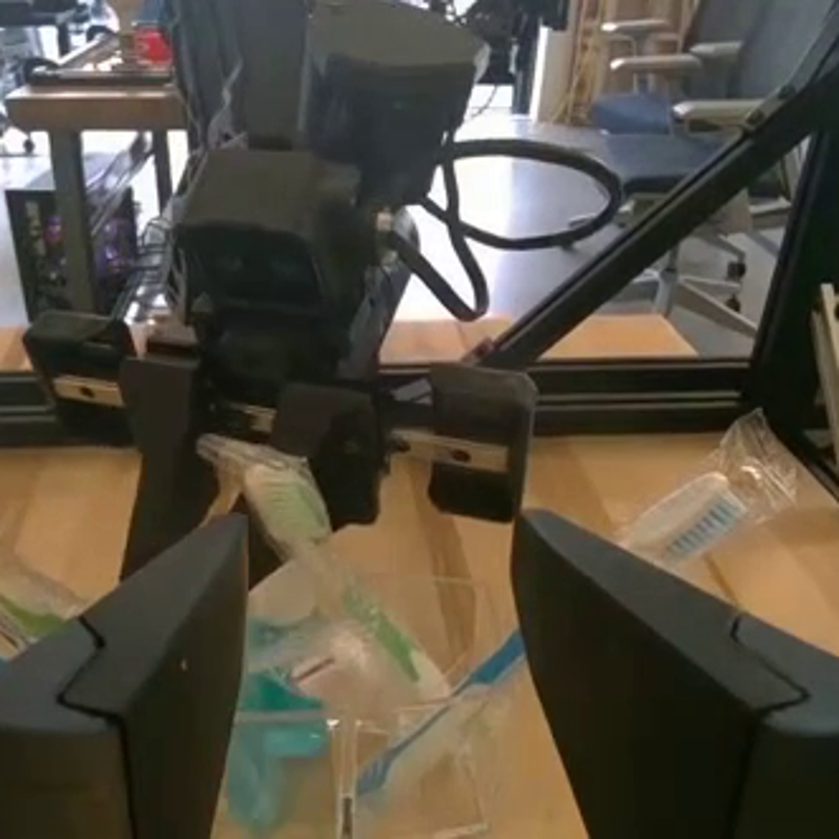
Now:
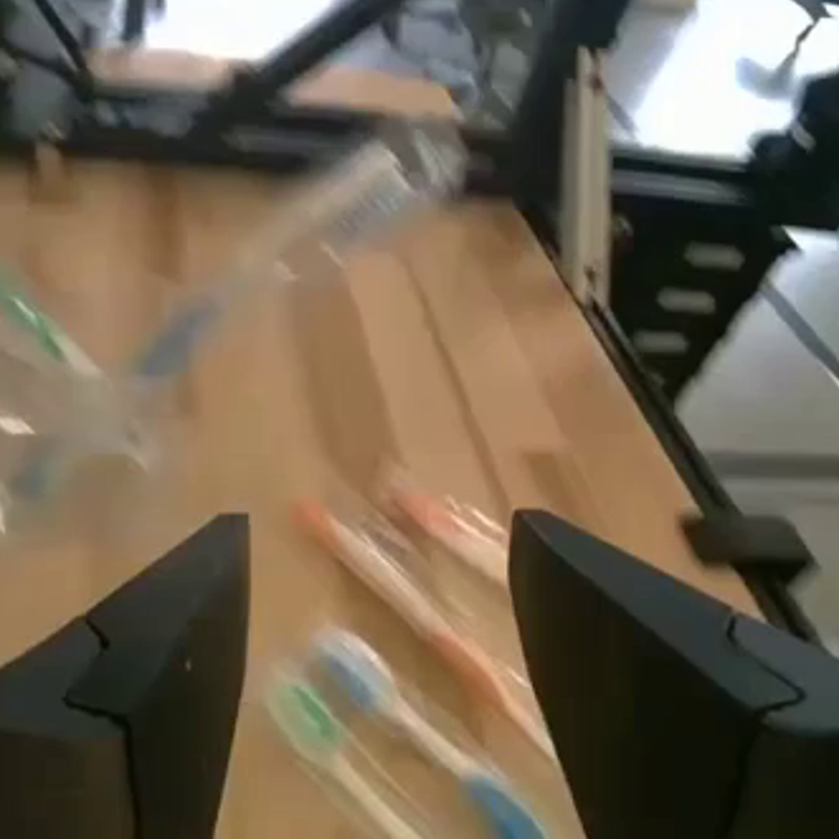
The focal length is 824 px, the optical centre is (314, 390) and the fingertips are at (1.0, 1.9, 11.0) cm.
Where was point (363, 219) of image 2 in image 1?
[700, 537]
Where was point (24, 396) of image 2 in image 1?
[376, 710]
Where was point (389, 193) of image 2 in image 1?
[724, 513]
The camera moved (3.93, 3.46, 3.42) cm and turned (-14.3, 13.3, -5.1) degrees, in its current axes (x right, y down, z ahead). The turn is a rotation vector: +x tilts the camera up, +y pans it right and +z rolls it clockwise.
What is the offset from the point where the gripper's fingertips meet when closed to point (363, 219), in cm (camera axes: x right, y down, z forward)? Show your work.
In image 1: (700, 537)
Lens distortion: small
Without the rotation = (700, 537) rotated by (14.3, -13.3, 5.1) degrees = (477, 349)
Disparity in y = 349 - 219 = 130 px
Pixels from centre = 349 - 390 = -41 px
Depth = (focal length * move down - pixels from centre * move ahead) / disparity = (824 * 3.46 - (-41) * 3.42) / 130 = (2851.04 - (-140.22)) / 130 = 2991.26 / 130 = 23.0 cm
Right of the camera = (x - centre x) * depth / focal length = (363 - 314) * 23.0 / 824 = 1.4 cm
Down from the camera = (y - centre y) * depth / focal length = (219 - 390) * 23.0 / 824 = -4.8 cm
From the fingertips = (right, down, depth) - fingertips = (1.4, -4.8, 23.0) - (1.0, 1.9, 11.0) = (0.4, -6.7, 12.0) cm
Between the fingers? no
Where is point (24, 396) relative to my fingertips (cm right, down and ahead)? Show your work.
In image 1: (376, 710)
Lens distortion: small
Without the rotation = (376, 710) rotated by (14.3, -13.3, 5.1) degrees = (166, 488)
Disparity in x = 166 - 24 = 142 px
Pixels from centre = 166 - 314 = -148 px
Depth = (focal length * move right - pixels from centre * move ahead) / disparity = (824 * 3.93 - (-148) * 3.42) / 142 = (3238.32 - (-506.16)) / 142 = 3744.48 / 142 = 26.4 cm
Right of the camera = (x - centre x) * depth / focal length = (24 - 314) * 26.4 / 824 = -9.3 cm
Down from the camera = (y - centre y) * depth / focal length = (396 - 390) * 26.4 / 824 = 0.2 cm
From the fingertips = (right, down, depth) - fingertips = (-9.3, 0.2, 26.4) - (1.0, 1.9, 11.0) = (-10.3, -1.7, 15.4) cm
Between the fingers? no
